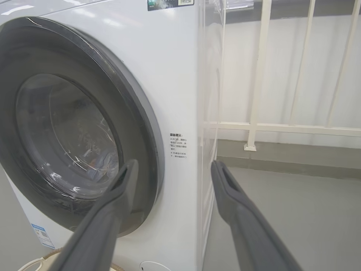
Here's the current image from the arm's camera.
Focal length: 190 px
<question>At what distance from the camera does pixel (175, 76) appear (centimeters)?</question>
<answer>I'd say 28.7 centimeters.</answer>
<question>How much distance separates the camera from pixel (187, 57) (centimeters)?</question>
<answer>Roughly 27.3 centimeters from the viewpoint.</answer>
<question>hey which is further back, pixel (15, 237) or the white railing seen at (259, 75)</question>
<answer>Looks like the white railing seen at (259, 75).</answer>
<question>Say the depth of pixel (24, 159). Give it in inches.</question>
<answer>I'd estimate 17.7 inches.</answer>
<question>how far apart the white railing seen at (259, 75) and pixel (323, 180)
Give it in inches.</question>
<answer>About 27.0 inches.</answer>
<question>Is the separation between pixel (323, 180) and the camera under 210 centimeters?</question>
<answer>Yes</answer>
